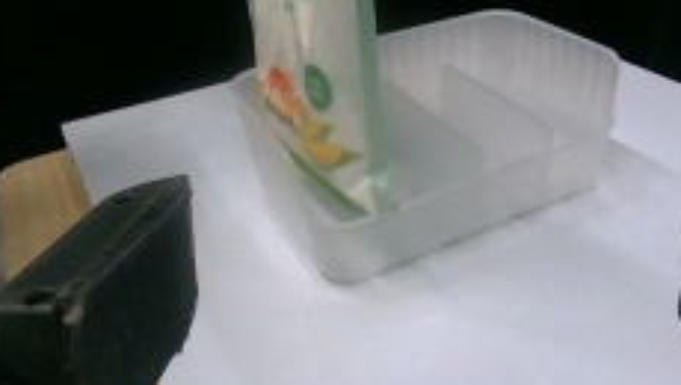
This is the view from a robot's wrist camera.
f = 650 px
pixel of the tray: (519, 81)
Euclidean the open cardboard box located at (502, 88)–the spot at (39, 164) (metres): Not in the image
